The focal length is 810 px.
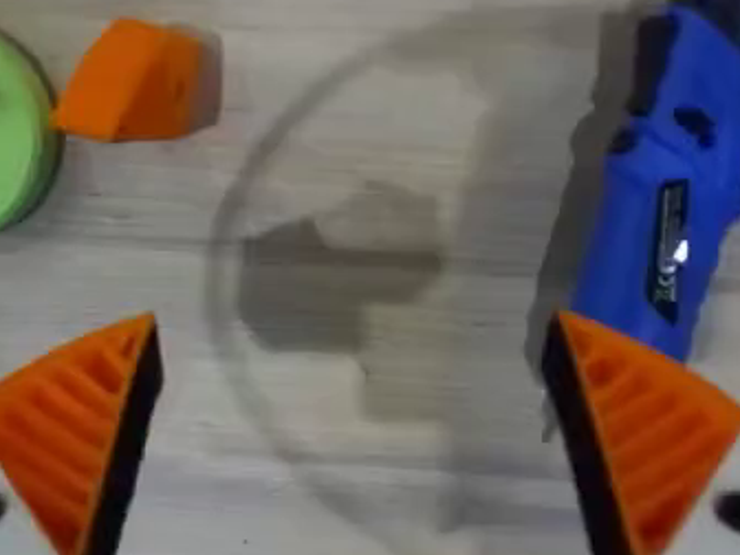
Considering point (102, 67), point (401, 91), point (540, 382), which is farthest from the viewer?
point (540, 382)

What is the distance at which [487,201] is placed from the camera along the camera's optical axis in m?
0.33

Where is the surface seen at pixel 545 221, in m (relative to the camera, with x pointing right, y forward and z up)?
(0.071, 0.332, 0.023)

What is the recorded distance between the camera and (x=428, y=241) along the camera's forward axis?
33.5 cm

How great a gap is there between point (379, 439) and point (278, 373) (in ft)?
0.17

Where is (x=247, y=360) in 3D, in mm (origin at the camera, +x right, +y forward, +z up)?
(-53, 346, -36)

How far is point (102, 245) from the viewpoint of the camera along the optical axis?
0.34m

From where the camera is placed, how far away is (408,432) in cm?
35.0

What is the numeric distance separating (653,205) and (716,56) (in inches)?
2.16

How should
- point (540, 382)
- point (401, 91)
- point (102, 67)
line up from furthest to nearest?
point (540, 382)
point (401, 91)
point (102, 67)

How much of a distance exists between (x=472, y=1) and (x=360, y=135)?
0.07 meters

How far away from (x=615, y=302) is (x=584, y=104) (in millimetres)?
83

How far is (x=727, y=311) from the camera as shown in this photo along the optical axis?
1.108 ft

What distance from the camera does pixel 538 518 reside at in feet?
1.17

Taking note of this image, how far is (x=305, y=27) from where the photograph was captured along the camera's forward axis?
32.0 cm

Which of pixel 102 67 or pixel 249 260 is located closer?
pixel 102 67

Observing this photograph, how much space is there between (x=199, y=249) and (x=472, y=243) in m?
0.11

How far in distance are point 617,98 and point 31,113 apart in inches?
9.00

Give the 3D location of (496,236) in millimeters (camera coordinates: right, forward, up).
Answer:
(52, 334, 17)

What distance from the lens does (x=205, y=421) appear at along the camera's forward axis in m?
0.35

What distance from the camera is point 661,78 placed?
0.29m

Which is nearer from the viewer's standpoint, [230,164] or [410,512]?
[230,164]
